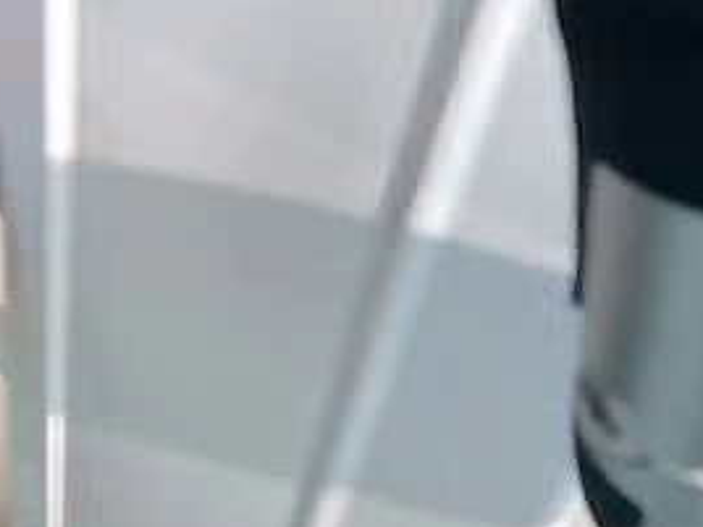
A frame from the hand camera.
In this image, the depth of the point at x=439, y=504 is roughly 26.5 cm.
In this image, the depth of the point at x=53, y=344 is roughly 30.3 cm.
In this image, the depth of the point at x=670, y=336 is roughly 7.5 cm.
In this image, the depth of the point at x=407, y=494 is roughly 26.8 cm.
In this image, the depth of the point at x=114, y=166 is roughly 24.3 cm.
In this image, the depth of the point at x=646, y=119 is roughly 6.2 cm.
